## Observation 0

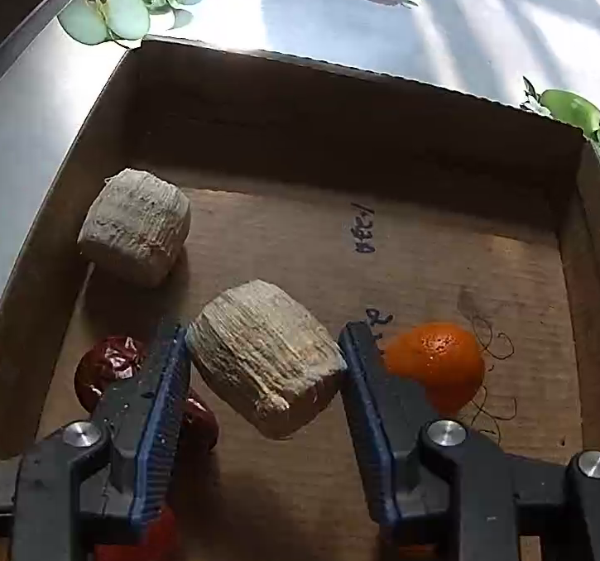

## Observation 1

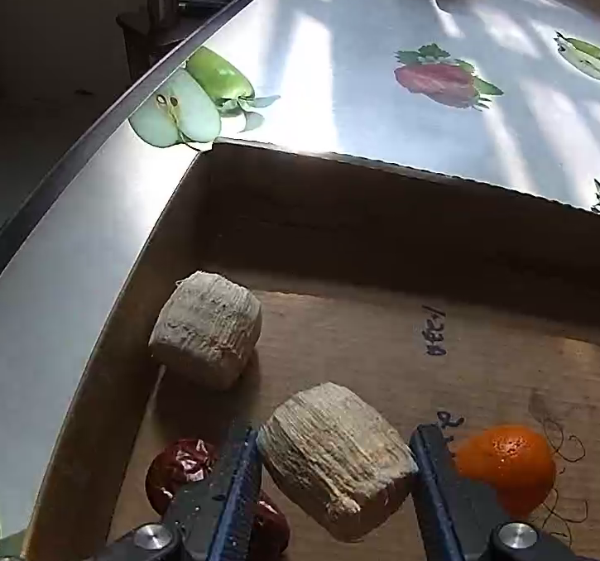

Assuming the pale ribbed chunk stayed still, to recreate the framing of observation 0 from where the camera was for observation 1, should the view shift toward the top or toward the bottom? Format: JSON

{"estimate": "toward the bottom"}

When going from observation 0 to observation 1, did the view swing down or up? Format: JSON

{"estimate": "up"}

